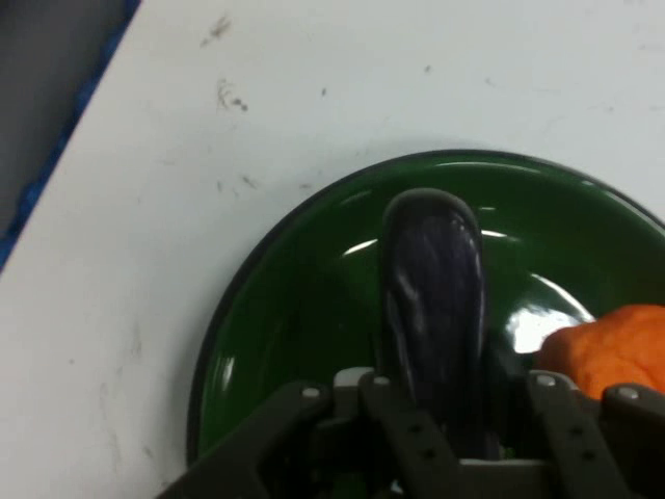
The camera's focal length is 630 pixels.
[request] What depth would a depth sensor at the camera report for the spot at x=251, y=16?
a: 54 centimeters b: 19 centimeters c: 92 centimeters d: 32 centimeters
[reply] d
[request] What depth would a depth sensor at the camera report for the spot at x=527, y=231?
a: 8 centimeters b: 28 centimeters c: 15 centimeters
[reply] b
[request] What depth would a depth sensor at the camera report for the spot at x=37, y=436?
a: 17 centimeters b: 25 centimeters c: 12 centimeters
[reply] b
